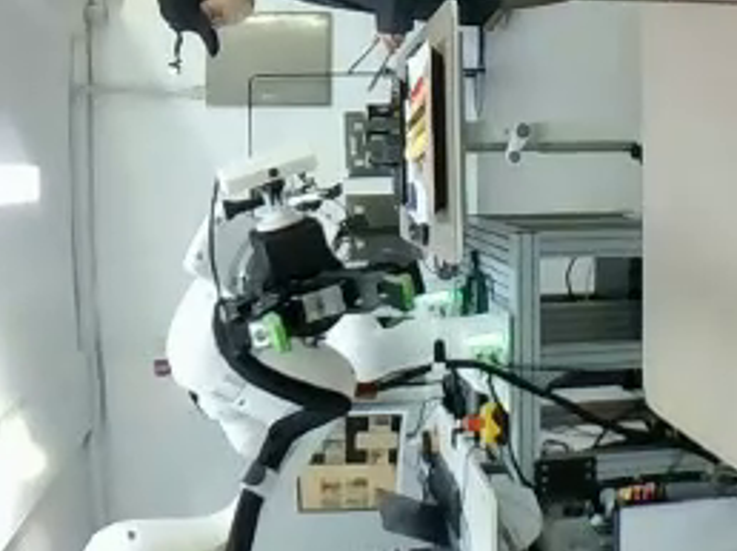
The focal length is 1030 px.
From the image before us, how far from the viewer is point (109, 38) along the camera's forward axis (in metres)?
5.62

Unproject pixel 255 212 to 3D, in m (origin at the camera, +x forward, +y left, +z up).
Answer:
(0.818, 0.091, 0.050)

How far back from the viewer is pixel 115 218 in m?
5.86

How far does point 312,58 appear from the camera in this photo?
5787 millimetres

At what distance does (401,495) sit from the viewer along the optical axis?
3.20 metres

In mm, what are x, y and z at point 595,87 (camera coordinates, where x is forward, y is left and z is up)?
(4491, -1013, 848)

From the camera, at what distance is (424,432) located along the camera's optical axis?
10.522 ft

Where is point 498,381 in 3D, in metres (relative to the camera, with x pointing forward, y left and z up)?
(2.355, -0.297, -0.245)

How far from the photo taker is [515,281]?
92.63 inches

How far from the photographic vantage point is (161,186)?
582.6 centimetres

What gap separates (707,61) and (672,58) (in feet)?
0.28

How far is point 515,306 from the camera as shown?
234.2 centimetres

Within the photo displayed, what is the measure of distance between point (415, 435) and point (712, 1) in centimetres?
258.0

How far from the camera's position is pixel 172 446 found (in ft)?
20.46

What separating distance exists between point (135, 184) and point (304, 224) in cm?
519.4
